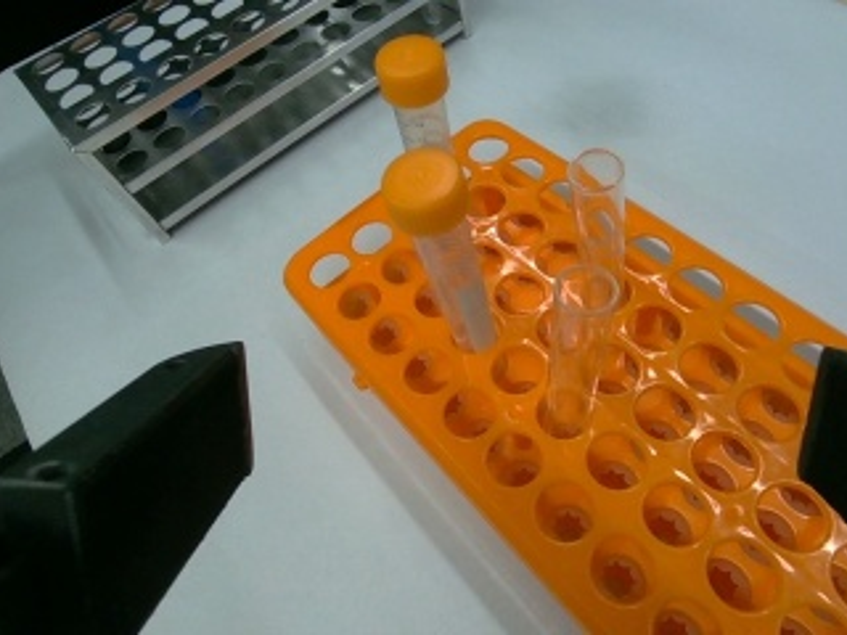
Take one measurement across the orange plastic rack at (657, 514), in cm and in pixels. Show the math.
True size: about 12.3 cm
Edge pixels: (511, 543), (779, 296)
Size in the image = sqrt((779 - 511)^2 + (543 - 296)^2) = 364 px
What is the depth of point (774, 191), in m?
0.281
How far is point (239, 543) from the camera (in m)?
0.233
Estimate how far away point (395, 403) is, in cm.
20.2
